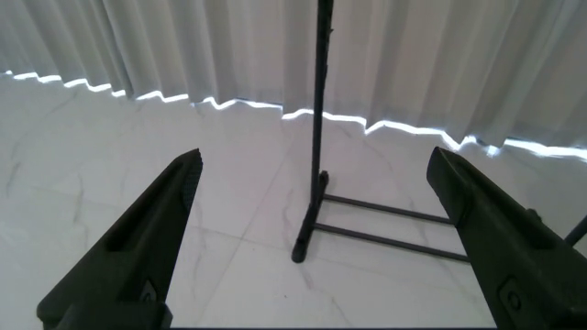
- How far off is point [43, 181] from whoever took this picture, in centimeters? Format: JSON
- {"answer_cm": 116.5}
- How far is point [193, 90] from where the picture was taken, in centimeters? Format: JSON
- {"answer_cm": 158.9}
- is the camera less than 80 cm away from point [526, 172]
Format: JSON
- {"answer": false}
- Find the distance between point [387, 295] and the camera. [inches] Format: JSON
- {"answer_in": 32.1}
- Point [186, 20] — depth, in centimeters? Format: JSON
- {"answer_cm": 140.9}
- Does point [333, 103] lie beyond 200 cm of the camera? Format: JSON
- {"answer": false}
